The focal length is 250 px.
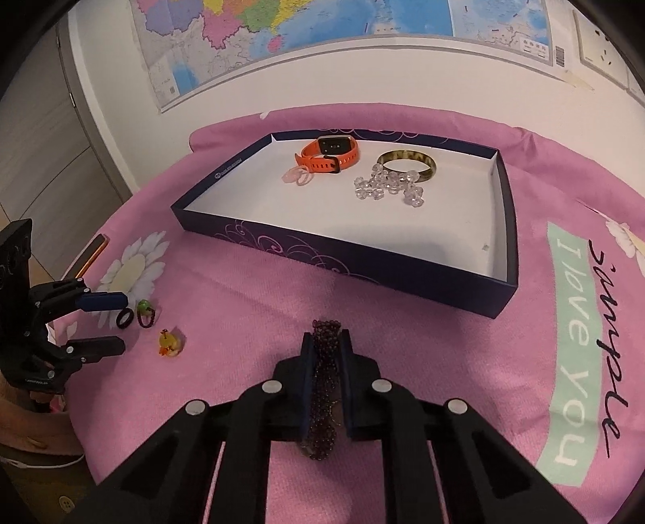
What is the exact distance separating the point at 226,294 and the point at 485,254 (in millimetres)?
186

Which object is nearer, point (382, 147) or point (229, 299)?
point (229, 299)

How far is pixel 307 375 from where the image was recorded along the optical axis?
8.5 centimetres

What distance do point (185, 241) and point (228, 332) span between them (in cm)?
13.5

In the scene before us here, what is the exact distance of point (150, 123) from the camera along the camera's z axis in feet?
1.905

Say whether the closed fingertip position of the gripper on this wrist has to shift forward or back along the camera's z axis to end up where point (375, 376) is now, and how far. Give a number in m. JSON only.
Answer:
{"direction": "back", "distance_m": 0.045}

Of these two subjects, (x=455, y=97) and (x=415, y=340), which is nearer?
(x=415, y=340)

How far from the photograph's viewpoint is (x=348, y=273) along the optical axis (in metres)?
0.154

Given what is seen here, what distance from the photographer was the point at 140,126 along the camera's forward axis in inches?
24.37

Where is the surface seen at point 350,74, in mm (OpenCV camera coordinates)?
(40, -303, 272)

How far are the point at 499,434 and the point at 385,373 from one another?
0.069 meters

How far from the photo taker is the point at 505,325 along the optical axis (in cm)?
11.2

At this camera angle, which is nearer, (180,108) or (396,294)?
(396,294)

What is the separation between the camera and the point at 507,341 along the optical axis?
0.348 feet

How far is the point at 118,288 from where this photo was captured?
0.205 m

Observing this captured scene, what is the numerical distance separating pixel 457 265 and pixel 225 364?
0.158 metres

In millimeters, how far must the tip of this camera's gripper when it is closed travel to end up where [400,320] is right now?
43

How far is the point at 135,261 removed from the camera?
22.8 cm

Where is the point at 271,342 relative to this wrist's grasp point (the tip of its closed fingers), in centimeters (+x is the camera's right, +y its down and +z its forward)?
(-3.1, 0.0, 0.8)

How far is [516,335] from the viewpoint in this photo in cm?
10.6

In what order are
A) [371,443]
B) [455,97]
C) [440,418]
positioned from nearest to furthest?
[440,418], [371,443], [455,97]

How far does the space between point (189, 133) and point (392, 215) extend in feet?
2.200

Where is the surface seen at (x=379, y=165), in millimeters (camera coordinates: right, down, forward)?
(49, -100, 198)

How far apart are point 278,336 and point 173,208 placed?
182mm

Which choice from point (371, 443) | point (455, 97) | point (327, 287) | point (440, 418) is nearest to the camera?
point (440, 418)

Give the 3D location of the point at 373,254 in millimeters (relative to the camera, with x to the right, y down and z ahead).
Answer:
(26, -13, 128)

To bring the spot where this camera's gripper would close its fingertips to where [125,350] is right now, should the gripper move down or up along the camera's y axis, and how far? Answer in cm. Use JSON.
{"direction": "down", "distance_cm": 2.3}
